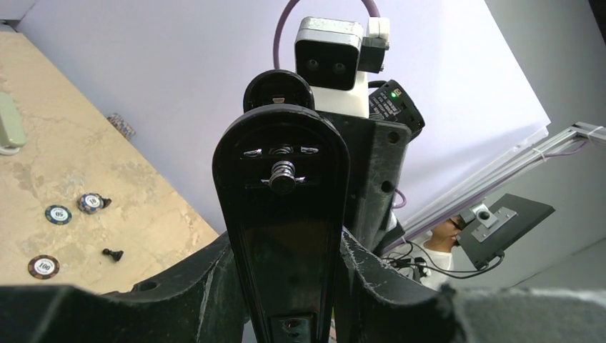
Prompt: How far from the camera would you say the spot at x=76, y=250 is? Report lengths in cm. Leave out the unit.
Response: 53

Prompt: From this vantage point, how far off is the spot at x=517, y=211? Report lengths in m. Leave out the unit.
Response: 0.75

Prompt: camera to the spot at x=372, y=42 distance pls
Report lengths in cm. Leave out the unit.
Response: 20

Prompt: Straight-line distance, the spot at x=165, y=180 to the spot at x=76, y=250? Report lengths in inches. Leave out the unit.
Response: 13

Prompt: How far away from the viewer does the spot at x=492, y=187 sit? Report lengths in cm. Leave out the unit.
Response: 80

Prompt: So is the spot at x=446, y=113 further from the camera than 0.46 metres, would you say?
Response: Yes

